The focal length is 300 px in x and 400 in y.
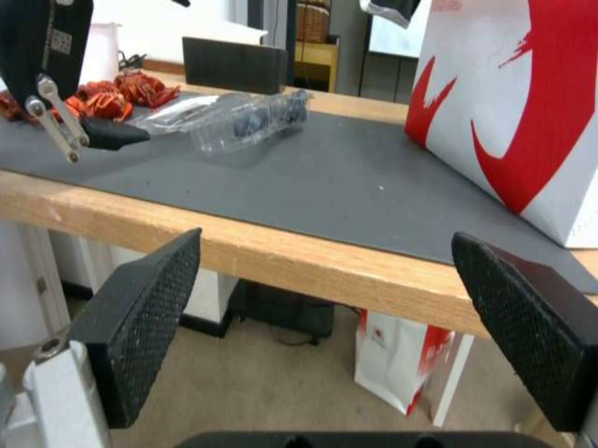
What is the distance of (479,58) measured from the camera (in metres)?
0.324

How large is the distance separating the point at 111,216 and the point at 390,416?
1.038 m

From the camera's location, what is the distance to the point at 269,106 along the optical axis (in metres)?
0.389

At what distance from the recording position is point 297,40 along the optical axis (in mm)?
2289

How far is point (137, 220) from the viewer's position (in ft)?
0.774

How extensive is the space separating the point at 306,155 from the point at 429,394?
0.960 m

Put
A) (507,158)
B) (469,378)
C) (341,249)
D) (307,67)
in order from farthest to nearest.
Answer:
(307,67)
(469,378)
(507,158)
(341,249)

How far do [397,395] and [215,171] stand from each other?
94.9 cm

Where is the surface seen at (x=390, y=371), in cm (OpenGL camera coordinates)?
(30.8, -36.2, -101.6)

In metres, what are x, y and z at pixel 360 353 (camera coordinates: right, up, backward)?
(0.219, -0.334, -1.074)

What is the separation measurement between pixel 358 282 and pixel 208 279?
39.43 inches

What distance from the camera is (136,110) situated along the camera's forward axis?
0.481 metres

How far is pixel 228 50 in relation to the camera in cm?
68.2

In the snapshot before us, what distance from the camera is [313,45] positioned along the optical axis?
7.597 feet

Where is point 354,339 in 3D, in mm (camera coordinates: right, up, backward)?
(233, -351, -1269)

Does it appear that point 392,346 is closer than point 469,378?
Yes

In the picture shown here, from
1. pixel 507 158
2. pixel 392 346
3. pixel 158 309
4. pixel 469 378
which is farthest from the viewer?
pixel 469 378

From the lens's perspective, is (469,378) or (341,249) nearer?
(341,249)

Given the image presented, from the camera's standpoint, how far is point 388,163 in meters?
0.394

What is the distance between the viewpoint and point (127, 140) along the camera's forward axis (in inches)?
12.54

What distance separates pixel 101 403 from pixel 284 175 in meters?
0.274

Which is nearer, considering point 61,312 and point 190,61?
point 190,61

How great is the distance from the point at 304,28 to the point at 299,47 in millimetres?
105
